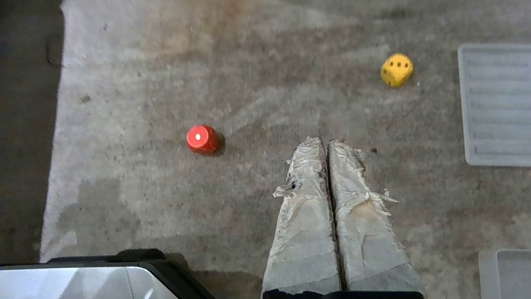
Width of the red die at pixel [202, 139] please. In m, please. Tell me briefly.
To fit around the red die at pixel [202, 139], the fingers should spread 0.067 m.

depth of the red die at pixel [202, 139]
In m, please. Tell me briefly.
Looking through the camera, the red die at pixel [202, 139] is about 0.621 m away.

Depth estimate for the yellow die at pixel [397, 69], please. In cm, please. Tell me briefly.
The z-distance from the camera to the yellow die at pixel [397, 69] is 62.1 cm.

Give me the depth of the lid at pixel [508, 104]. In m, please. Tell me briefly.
The lid at pixel [508, 104] lies at roughly 0.643 m from the camera.

